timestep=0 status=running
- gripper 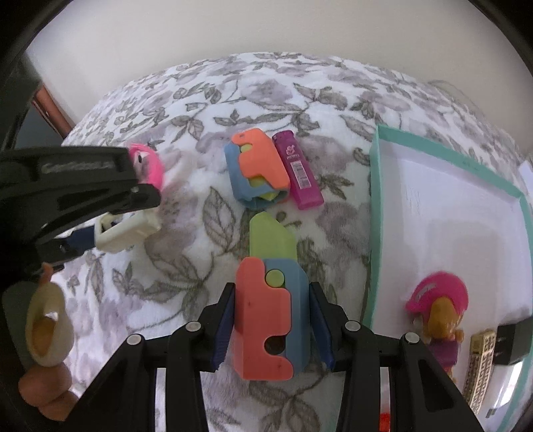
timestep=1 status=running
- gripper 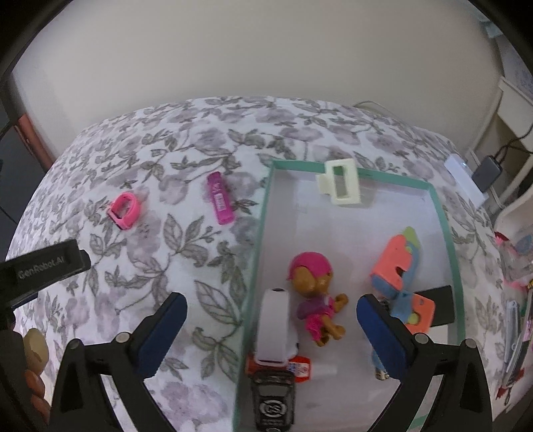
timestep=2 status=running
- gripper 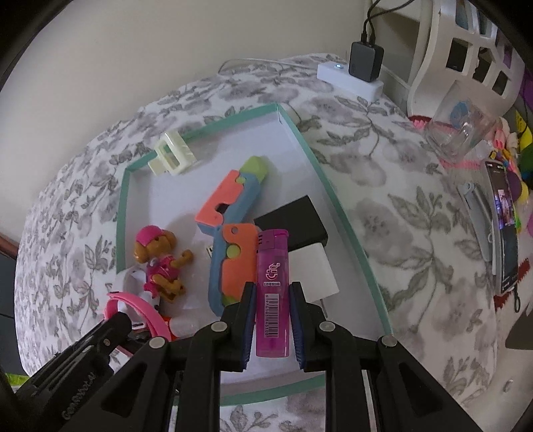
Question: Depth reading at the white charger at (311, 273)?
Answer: 14.8cm

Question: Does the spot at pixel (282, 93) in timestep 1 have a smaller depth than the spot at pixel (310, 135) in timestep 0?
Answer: No

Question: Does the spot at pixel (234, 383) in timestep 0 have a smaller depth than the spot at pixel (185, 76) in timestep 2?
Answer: Yes

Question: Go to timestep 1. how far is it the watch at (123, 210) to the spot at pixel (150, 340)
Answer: 26.6cm

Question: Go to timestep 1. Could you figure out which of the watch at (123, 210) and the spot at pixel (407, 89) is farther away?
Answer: The spot at pixel (407, 89)

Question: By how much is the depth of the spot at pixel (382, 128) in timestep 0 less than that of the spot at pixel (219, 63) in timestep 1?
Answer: 21.8cm

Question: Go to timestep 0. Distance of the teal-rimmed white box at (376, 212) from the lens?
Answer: 11.8cm

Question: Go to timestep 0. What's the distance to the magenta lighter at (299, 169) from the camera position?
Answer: 14.9cm

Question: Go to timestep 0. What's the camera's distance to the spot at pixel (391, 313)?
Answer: 10.9cm

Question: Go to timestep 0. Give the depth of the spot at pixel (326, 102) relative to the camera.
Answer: 19.5cm

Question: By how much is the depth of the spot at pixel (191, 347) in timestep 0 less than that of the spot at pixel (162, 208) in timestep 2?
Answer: 16.0cm

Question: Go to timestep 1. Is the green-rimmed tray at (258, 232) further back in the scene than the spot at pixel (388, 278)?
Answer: Yes

